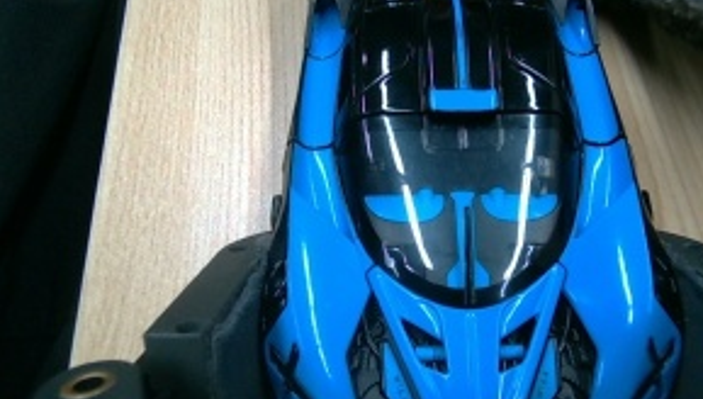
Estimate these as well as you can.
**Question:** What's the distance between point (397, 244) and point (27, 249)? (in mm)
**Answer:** about 154 mm

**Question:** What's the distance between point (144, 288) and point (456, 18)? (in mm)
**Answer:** about 83 mm

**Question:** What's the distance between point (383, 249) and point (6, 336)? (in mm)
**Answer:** about 149 mm

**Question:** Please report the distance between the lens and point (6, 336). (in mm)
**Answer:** about 171 mm

